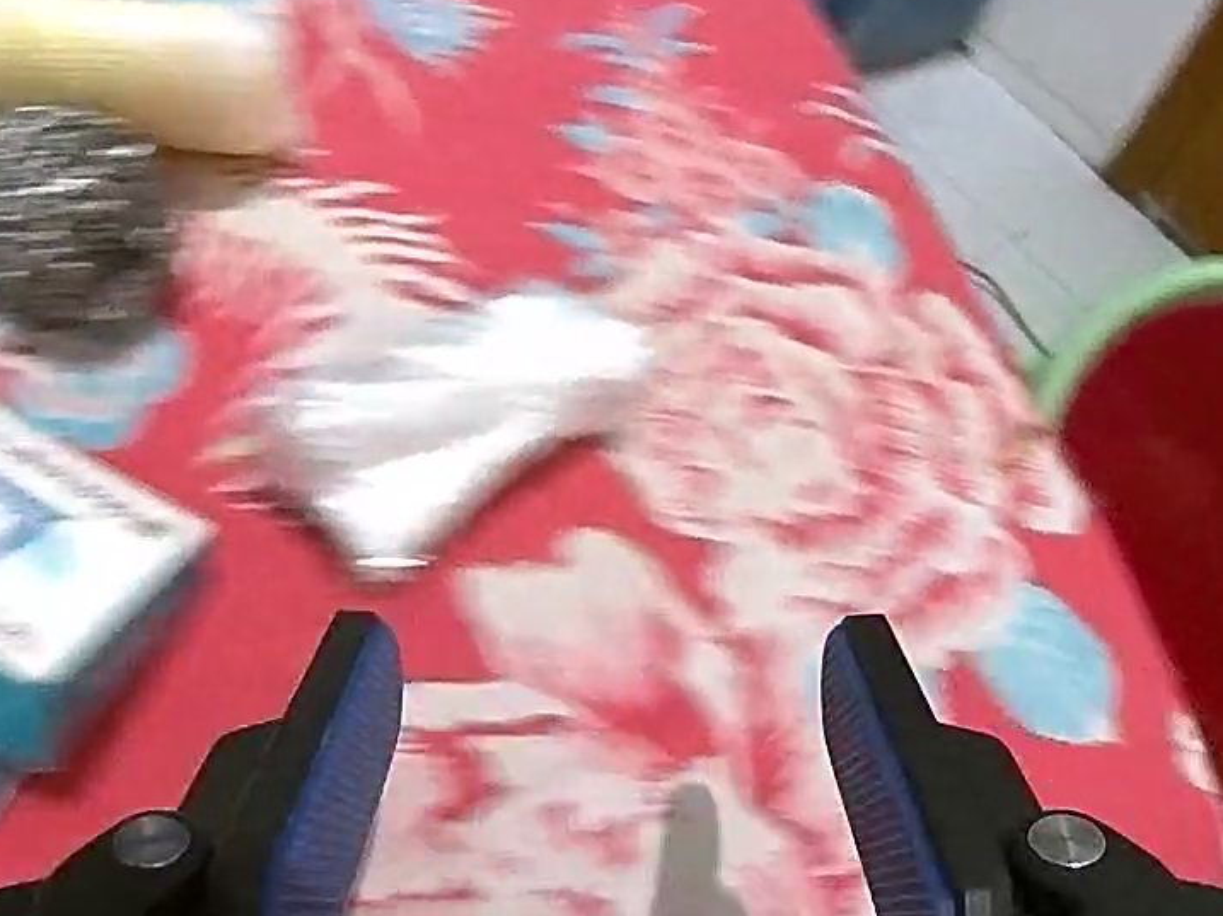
Operator: Would a block dropped immediately to the image-left of the crumpled white plastic wrapper crowd the space between the crumpled white plastic wrapper and the steel scourer? Format: JSON
Robot: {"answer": "yes"}
Operator: Sweeping the steel scourer closer to the crumpled white plastic wrapper: fingers go on which side of the steel scourer, left or right, in the camera view? Format: JSON
Robot: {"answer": "left"}
